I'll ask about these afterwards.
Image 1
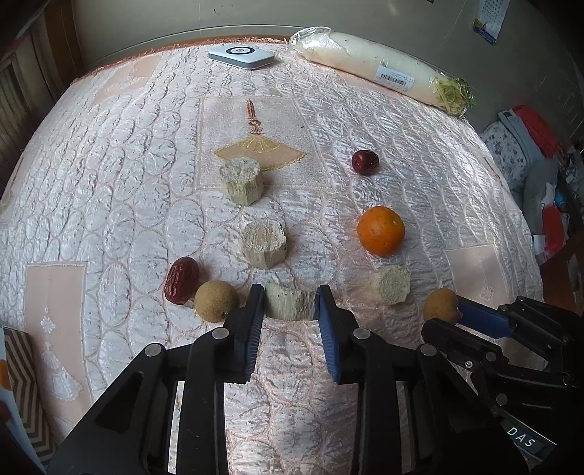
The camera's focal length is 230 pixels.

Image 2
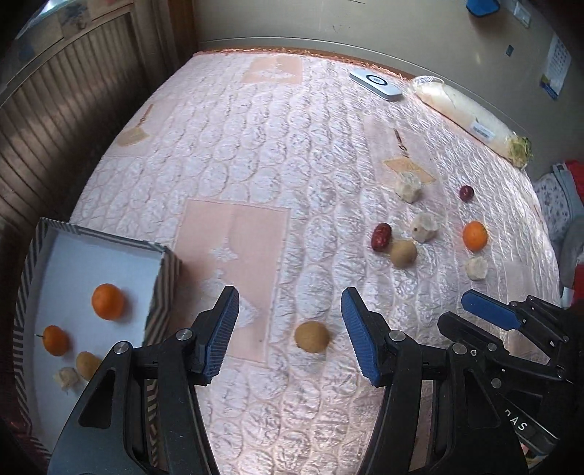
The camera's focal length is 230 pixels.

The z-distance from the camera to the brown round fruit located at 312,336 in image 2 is fourteen centimetres.
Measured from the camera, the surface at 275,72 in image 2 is thirty-three centimetres away.
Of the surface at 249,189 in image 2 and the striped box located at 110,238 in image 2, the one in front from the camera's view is the striped box located at 110,238 in image 2.
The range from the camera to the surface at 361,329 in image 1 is eight centimetres.
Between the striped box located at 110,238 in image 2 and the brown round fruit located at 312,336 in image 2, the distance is nineteen centimetres.
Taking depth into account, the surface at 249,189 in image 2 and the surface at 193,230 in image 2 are seven centimetres apart.
